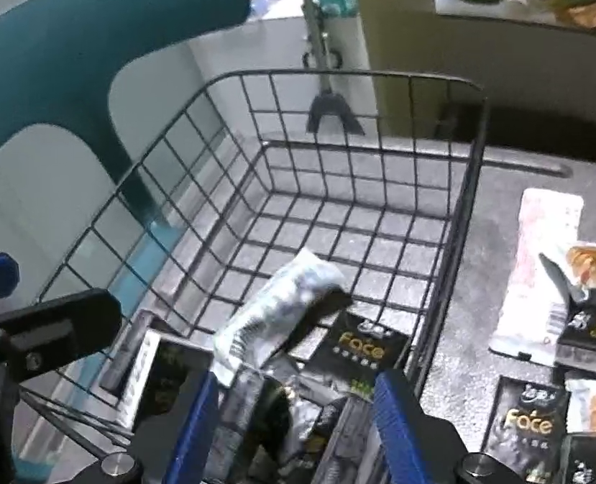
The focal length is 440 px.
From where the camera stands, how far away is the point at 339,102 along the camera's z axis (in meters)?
0.97

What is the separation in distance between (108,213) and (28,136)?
264mm

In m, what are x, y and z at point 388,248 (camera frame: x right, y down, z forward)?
(0.070, 0.005, 0.337)

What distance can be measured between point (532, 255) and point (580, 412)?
0.12 meters

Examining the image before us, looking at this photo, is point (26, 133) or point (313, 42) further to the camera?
point (313, 42)

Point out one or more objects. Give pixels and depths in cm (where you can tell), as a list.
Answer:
- black wire basket (466, 185)
- long white packet (532, 261): 28.5 cm

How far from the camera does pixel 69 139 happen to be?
0.80 m

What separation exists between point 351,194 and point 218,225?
4.78 inches

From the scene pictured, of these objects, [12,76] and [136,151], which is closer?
[12,76]

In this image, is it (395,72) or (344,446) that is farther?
(395,72)

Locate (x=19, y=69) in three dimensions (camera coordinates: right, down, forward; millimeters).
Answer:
(-264, -169, 341)

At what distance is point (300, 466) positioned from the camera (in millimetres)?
189

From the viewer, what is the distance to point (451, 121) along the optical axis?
2.864 ft

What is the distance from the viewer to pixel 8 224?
70.6 cm

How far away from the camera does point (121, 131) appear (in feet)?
3.00

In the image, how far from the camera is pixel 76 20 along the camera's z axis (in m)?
0.35

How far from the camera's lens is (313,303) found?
290mm

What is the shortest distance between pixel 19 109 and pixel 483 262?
433 mm
